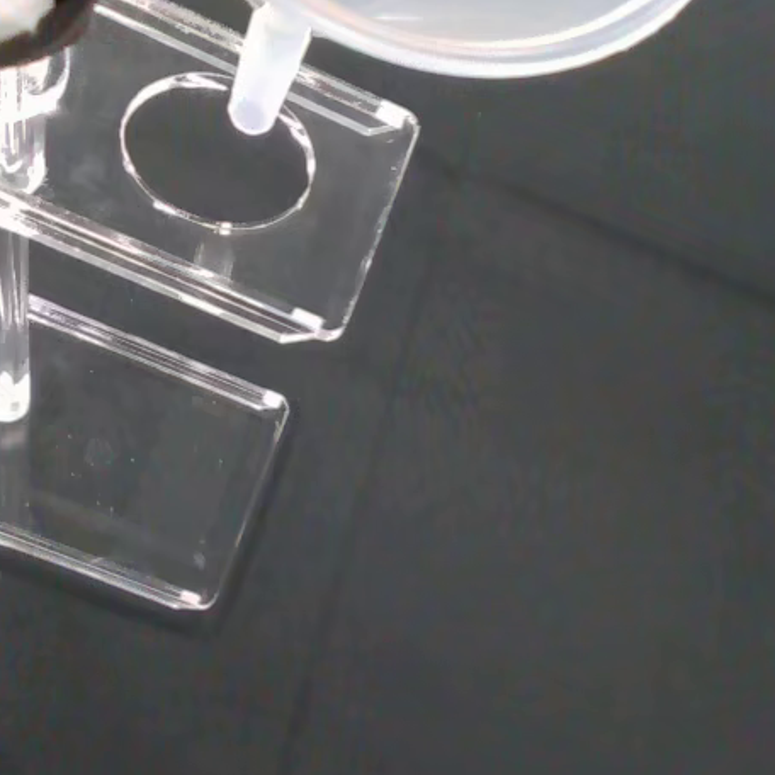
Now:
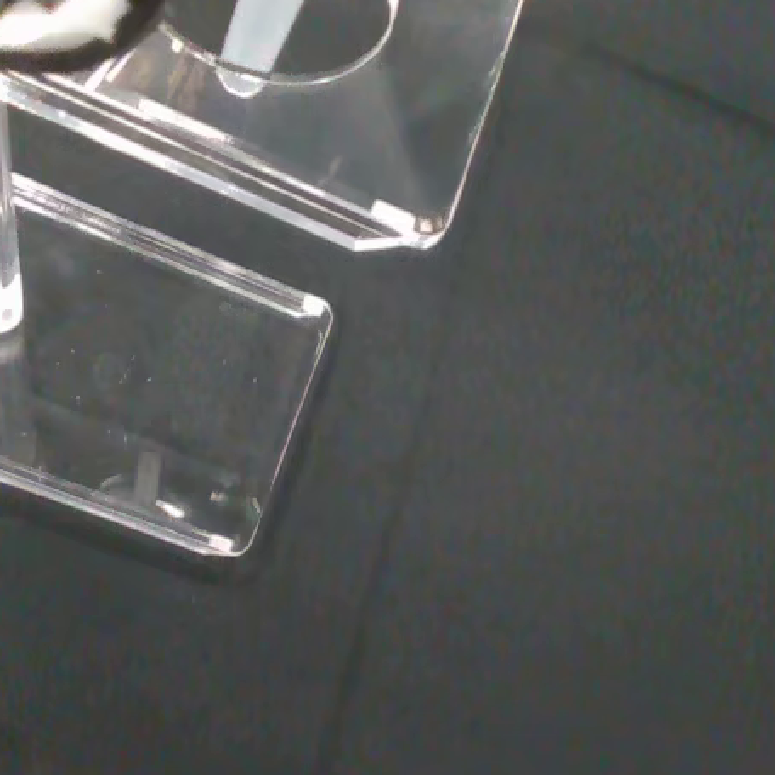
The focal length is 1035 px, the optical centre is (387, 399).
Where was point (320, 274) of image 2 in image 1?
[279, 373]
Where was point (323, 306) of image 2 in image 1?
[280, 400]
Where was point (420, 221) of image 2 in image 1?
[326, 321]
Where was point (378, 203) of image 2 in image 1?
[296, 309]
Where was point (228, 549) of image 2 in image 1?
[196, 603]
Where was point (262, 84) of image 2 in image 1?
[216, 229]
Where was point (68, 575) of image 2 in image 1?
[60, 624]
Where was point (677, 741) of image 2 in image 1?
[584, 772]
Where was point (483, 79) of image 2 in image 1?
[376, 224]
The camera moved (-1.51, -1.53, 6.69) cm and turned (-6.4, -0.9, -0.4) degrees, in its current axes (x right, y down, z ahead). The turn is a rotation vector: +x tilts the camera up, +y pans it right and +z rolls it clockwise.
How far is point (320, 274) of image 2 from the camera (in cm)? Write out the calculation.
Same point in image 1: (279, 373)
Lens distortion: small
Corrected for the turn = (279, 373) rotated by (6.4, 0.9, 0.4) degrees = (295, 256)
Disparity in x = 295 − 320 = -25 px
Pixels from centre = 295 − 387 = -92 px
Depth = (focal length × move right − pixels from centre × move ahead) ÷ disparity = (1035 × (-1.51) − (-92) × 6.69) ÷ (-25) = (-1562.85 − (-615.48)) ÷ (-25) = -947.37 ÷ (-25) = 37.9 cm
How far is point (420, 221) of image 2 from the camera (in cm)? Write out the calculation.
Same point in image 1: (326, 321)
Lens distortion: small
Corrected for the turn = (326, 321) rotated by (6.4, 0.9, 0.4) degrees = (342, 203)
Disparity in x = 342 − 420 = -78 px
Pixels from centre = 342 − 387 = -45 px
Depth = (focal length × move right − pixels from centre × move ahead) ÷ disparity = (1035 × (-1.51) − (-45) × 6.69) ÷ (-78) = (-1562.85 − (-301.05)) ÷ (-78) = -1261.8 ÷ (-78) = 16.2 cm
